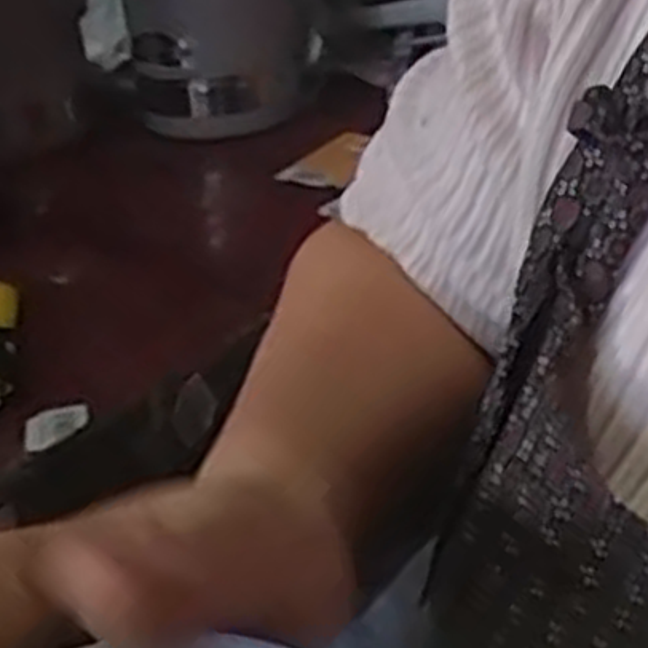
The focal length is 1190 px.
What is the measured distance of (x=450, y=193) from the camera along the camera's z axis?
1.180 feet

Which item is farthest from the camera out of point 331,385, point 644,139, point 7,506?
point 7,506

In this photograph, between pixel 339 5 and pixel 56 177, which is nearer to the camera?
pixel 56 177

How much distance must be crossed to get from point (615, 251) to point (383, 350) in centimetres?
12.8

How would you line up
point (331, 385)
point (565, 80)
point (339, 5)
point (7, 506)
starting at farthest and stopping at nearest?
point (339, 5)
point (7, 506)
point (331, 385)
point (565, 80)

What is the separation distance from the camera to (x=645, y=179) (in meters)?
0.245

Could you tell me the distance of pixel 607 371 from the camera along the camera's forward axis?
26.2 centimetres

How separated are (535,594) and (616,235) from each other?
3.30 inches

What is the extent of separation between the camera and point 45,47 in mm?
1093

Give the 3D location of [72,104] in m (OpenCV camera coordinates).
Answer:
(-0.204, -0.179, 0.978)

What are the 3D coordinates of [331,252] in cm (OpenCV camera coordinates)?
(0.3, -2.6, 42.9)

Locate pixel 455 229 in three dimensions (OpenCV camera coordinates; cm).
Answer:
(4.1, -2.9, 36.5)

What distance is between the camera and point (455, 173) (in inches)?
13.93

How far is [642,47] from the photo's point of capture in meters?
0.255

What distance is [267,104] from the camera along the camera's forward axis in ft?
3.117

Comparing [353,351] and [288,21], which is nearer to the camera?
[353,351]

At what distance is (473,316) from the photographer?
38.8cm

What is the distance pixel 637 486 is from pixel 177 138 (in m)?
0.710

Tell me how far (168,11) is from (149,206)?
0.502ft

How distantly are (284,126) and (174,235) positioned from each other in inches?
6.52

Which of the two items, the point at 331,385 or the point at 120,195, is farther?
the point at 120,195

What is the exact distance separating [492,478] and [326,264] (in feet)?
0.539

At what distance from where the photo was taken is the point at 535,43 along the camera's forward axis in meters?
0.292
